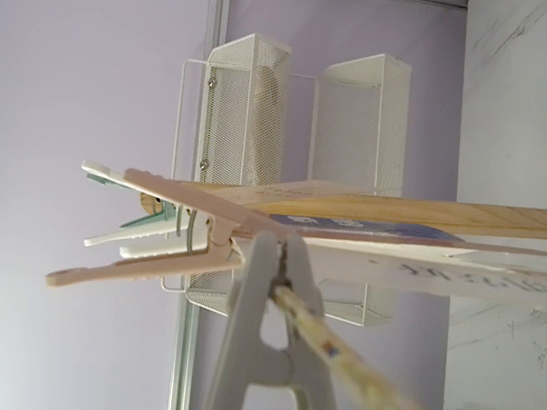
Identify the one closer to the camera: the spot at [456, 346] or the spot at [391, 91].
Answer:
The spot at [391, 91].
Compute the depth of the spot at [311, 138] in camera coordinates.
Answer:
74.2 centimetres.
Camera-to-spot at [514, 340] range?
Answer:
63.5 centimetres.
How much further away from here is the spot at [308, 42] than the spot at [510, 346]?
Answer:
12.5 centimetres.
